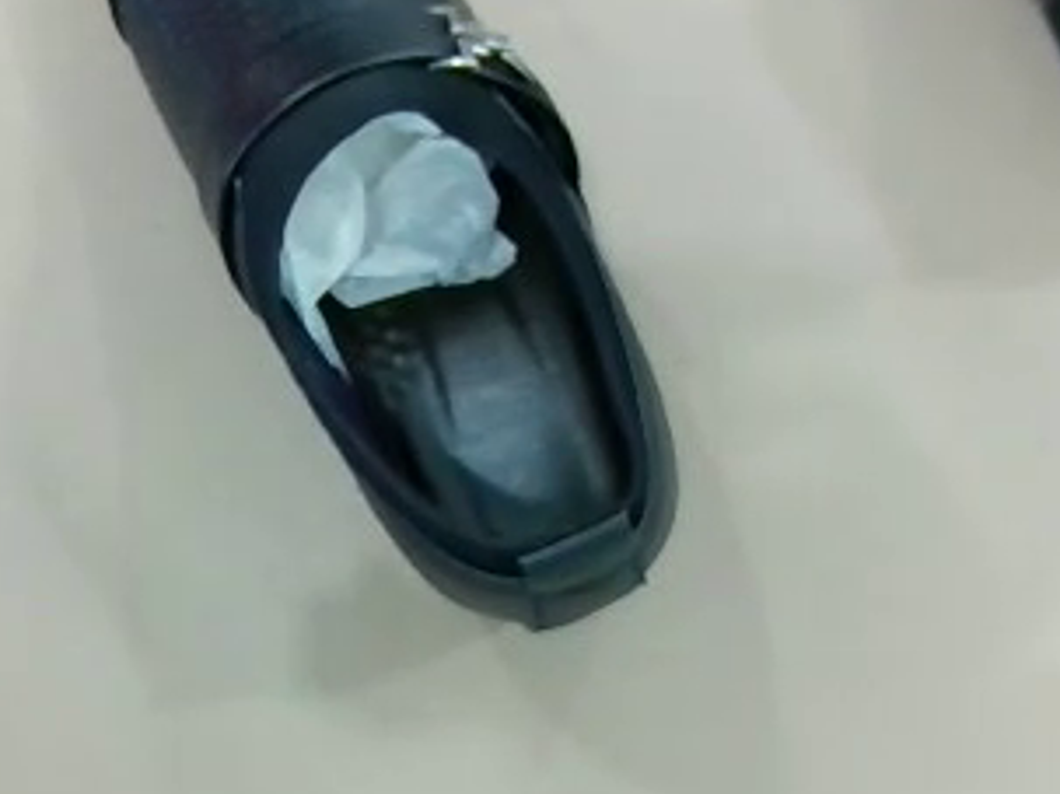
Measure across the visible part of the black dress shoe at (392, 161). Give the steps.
Real size: about 7.9 cm
Edges: (222, 247), (541, 87)
Apparent size = sqrt((541 - 222)^2 + (247 - 87)^2) = 357 px
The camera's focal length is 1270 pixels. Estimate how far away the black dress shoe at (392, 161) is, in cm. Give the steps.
Distance = focal length * real size / apparent size = 1270 * 7.9 / 357 = 28.1 cm
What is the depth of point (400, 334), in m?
0.32
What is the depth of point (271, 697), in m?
0.36
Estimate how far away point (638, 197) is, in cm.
34.1
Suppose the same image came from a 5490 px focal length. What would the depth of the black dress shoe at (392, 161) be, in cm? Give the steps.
Distance = focal length * real size / apparent size = 5490 * 7.9 / 357 = 121.5 cm
